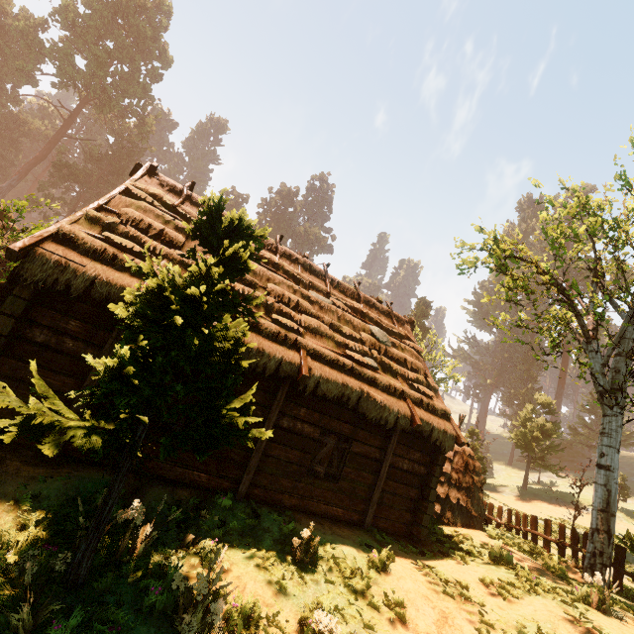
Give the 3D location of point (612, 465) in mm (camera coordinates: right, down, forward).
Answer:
(10152, 5084, 10883)

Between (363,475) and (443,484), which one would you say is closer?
(363,475)

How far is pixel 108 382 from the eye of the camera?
12.2ft

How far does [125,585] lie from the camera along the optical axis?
4828mm

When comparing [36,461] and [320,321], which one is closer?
[36,461]

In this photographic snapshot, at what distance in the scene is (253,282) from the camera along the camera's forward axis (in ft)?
31.5

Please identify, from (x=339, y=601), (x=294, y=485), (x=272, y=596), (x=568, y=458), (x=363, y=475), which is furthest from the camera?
(x=568, y=458)

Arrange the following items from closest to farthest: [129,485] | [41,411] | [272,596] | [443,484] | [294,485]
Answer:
1. [41,411]
2. [272,596]
3. [129,485]
4. [294,485]
5. [443,484]

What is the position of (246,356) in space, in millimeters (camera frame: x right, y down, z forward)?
(-1699, 939, 7605)

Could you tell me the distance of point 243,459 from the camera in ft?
25.7

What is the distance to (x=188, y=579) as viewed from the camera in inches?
210

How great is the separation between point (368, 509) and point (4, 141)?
244 feet

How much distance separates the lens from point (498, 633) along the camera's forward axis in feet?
19.9

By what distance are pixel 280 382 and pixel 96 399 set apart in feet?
15.2

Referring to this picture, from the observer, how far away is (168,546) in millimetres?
5785

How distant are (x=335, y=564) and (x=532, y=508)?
115 feet

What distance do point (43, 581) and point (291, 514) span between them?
503 cm

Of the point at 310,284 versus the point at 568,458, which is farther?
the point at 568,458

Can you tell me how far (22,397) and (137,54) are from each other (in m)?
63.7

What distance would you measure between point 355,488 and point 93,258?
29.1 feet

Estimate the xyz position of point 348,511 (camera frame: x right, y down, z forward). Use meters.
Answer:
(0.89, 5.53, 9.01)

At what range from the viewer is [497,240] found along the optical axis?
13773 millimetres

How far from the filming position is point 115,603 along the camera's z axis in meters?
4.48
